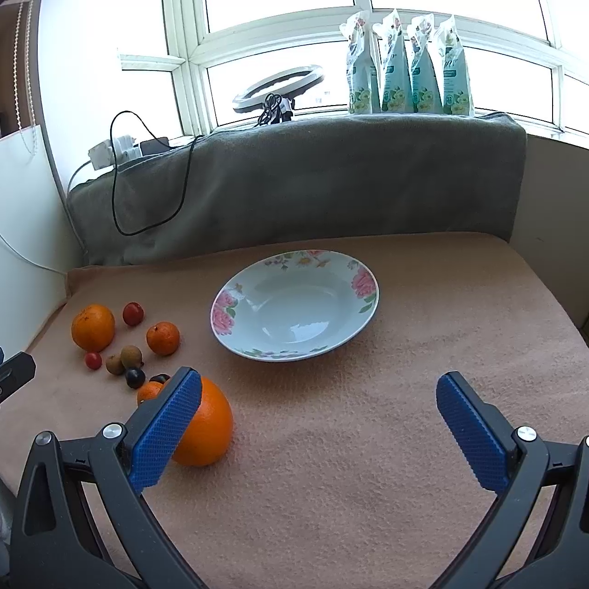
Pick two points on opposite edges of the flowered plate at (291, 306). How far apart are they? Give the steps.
True size ≈ 17.4 cm
Edges: (211, 324), (377, 287)
Apparent size = sqrt((377 - 211)^2 + (324 - 287)^2) = 170 px
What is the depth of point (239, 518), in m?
0.143
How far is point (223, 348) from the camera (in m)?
0.288
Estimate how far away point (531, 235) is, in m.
0.378
